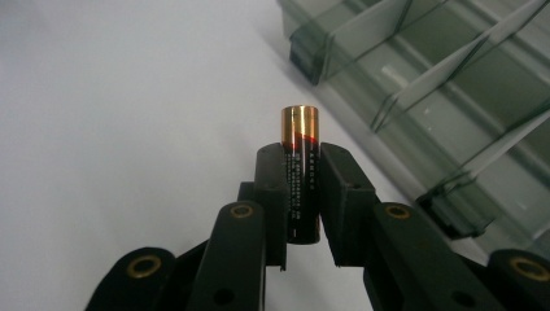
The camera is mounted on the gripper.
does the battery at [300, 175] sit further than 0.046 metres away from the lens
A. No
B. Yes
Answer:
B
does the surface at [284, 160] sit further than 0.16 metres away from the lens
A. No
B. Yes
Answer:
A
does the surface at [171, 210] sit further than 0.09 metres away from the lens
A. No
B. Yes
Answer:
B
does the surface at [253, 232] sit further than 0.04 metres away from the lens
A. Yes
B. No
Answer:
A
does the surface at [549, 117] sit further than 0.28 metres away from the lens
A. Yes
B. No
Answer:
B
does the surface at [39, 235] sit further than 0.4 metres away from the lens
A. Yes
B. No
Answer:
B
